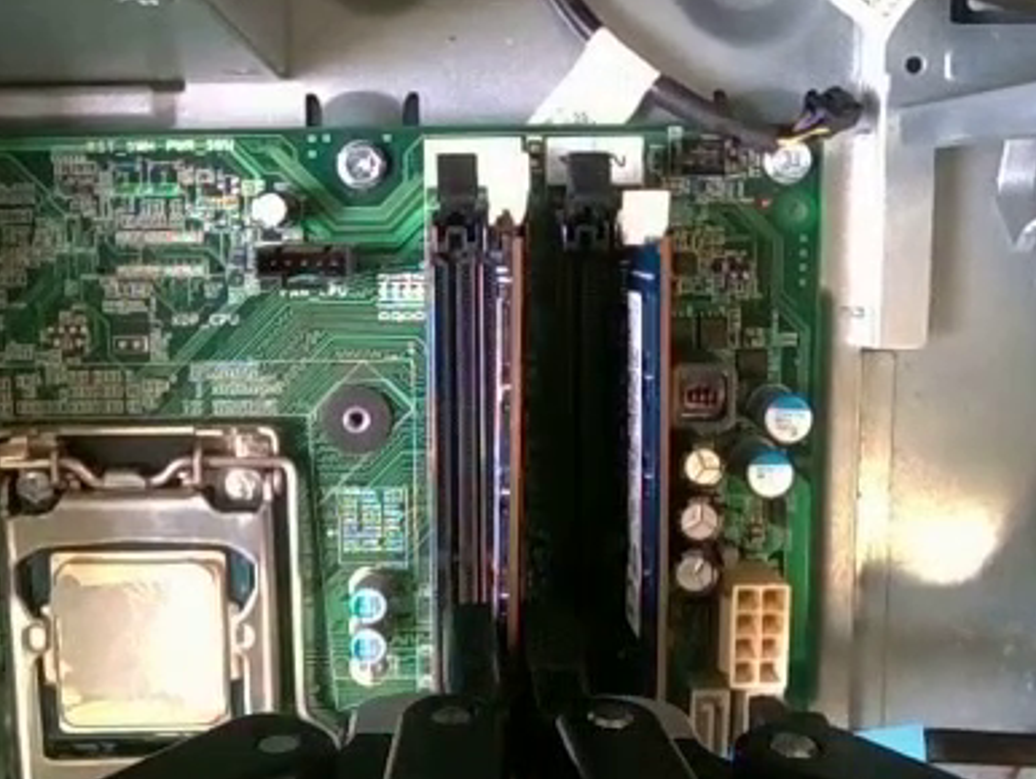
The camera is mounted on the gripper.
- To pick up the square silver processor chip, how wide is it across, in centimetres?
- I'd estimate 3.0 cm.
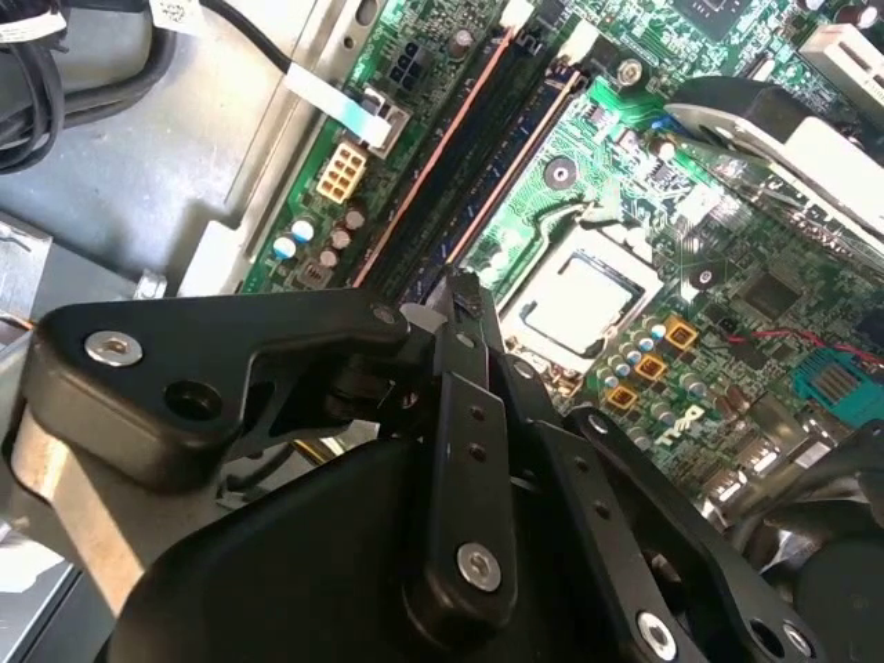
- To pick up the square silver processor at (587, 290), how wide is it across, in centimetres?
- I'd estimate 5.6 cm.
